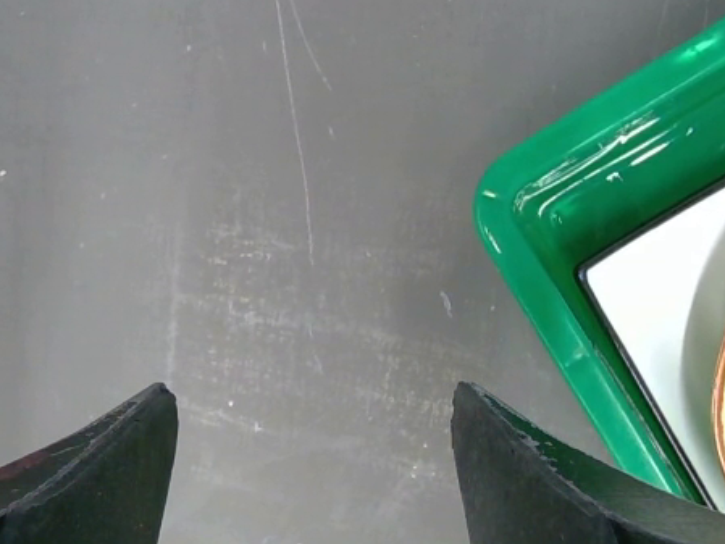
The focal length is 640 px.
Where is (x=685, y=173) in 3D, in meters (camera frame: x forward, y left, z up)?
(0.231, -0.114, 0.035)

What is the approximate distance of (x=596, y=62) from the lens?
0.781ft

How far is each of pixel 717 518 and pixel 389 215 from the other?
7.81 inches

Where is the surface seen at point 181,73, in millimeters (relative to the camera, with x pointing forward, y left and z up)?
(285, 82, 89)

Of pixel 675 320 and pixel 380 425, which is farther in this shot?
pixel 380 425

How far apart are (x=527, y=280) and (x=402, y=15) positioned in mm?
128

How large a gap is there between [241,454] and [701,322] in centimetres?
19.9

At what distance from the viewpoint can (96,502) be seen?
9.0 cm

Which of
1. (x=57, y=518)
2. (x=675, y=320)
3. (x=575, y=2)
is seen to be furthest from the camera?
(x=575, y=2)

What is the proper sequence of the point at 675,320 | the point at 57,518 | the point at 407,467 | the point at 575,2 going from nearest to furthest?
the point at 57,518 < the point at 675,320 < the point at 575,2 < the point at 407,467

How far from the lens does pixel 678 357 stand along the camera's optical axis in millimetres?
218

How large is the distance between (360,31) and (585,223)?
11.7cm

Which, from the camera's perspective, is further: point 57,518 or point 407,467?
point 407,467

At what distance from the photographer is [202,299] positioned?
0.291m

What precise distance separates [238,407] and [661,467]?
0.179m

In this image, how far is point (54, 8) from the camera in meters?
0.302

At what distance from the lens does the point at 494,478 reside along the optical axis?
11.1 centimetres

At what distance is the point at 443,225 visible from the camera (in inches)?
10.15

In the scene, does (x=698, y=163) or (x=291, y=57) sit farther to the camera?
(x=291, y=57)

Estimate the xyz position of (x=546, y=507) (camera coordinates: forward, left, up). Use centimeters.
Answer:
(8.7, -2.5, -3.3)

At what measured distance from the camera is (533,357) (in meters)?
0.252

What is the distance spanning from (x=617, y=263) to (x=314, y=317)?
0.408 feet

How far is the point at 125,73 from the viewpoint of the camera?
294 mm
